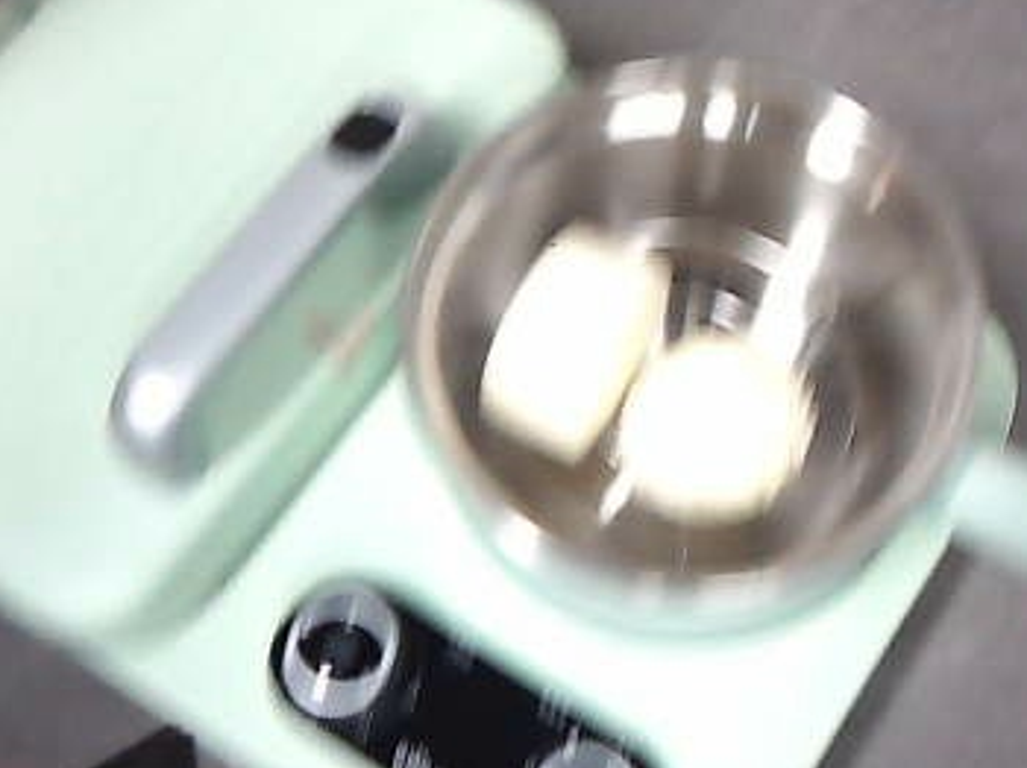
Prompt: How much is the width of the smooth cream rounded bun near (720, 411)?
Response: 5.1 cm.

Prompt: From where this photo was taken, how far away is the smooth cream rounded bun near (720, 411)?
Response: 36.2 cm.

